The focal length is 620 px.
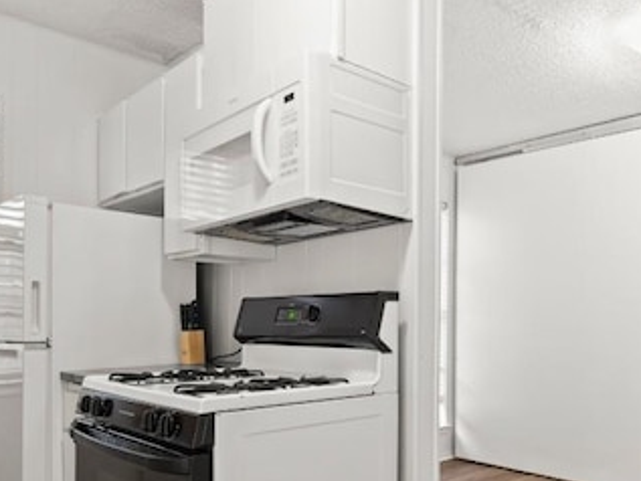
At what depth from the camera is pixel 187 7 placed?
2.89 meters

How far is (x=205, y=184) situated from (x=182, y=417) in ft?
3.44

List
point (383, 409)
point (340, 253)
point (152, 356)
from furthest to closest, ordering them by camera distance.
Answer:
point (152, 356), point (340, 253), point (383, 409)

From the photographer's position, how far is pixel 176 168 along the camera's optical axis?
8.26ft

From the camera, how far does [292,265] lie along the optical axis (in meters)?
2.46

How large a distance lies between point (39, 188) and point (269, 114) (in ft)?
5.49

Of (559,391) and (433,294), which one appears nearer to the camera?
(433,294)

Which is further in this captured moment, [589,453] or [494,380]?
[494,380]

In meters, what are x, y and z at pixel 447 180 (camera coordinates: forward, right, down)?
(4.94, 1.04, -0.47)

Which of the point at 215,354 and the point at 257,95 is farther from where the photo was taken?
the point at 215,354

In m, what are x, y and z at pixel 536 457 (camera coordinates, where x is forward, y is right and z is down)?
(4.12, 1.56, 1.57)

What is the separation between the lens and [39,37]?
10.4ft

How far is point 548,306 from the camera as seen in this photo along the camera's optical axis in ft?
13.7

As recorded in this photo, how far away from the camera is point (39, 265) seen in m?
2.45

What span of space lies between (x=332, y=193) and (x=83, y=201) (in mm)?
1890

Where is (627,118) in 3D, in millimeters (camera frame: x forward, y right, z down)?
(3864, 1996, -794)

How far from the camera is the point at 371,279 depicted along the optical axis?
6.81 feet

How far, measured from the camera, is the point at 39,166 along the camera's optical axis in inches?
123

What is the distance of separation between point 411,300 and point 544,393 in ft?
8.89

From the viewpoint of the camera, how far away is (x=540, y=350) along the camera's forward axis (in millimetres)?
4196

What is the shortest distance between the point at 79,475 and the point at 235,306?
38.7 inches

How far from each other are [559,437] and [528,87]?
92.2 inches

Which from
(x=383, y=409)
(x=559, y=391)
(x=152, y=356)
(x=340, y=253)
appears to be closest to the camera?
(x=383, y=409)
